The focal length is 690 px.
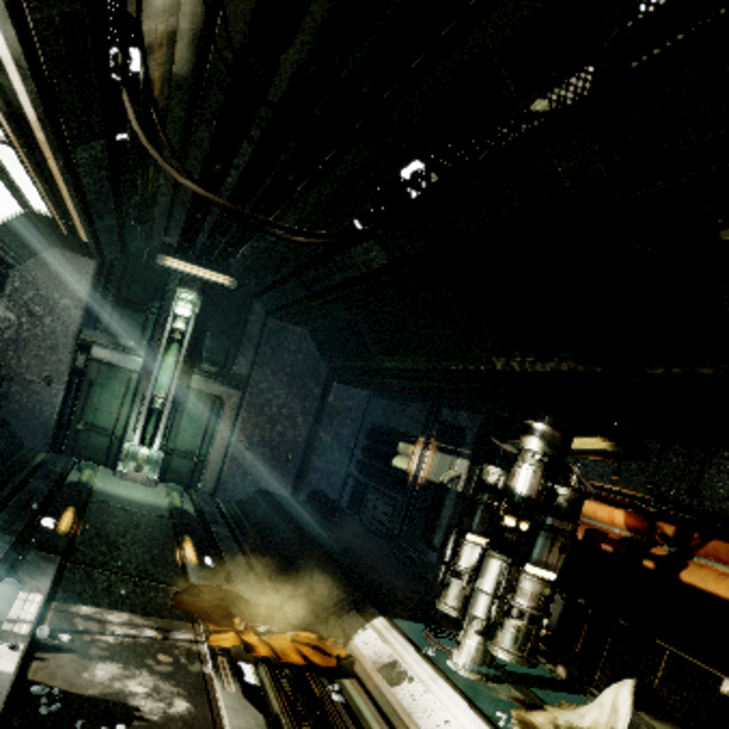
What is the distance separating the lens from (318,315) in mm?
12638

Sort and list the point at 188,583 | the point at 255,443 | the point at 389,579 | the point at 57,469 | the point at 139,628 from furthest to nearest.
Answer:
the point at 255,443 → the point at 57,469 → the point at 389,579 → the point at 188,583 → the point at 139,628

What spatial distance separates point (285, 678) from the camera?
5792 millimetres

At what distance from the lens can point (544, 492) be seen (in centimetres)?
636

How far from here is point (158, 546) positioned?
888cm

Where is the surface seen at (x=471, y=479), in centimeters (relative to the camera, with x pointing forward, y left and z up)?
(1052, -154, -177)

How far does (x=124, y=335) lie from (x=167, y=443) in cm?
242

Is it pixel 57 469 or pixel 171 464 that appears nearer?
pixel 57 469

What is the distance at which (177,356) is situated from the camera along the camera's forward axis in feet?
45.7

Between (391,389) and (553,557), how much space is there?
6.75 m

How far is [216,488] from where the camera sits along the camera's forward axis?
14501mm

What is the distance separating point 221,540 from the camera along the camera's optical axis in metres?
10.4

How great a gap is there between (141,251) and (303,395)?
14.9 ft

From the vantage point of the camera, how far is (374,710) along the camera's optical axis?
579cm

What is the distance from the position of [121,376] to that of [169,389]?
3.46 feet

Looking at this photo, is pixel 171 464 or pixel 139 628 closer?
pixel 139 628

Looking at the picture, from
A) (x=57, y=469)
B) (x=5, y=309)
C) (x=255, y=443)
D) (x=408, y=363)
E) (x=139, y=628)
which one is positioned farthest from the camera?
(x=255, y=443)

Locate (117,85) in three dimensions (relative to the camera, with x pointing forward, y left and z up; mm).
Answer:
(5886, 2096, 2307)

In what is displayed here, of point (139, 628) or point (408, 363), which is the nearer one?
point (139, 628)

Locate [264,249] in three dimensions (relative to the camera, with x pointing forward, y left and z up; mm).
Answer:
(11576, 1713, 1846)

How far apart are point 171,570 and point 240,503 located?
20.7 feet

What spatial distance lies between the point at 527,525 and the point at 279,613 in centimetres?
294

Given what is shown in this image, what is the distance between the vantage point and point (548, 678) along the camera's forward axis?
23.1 feet
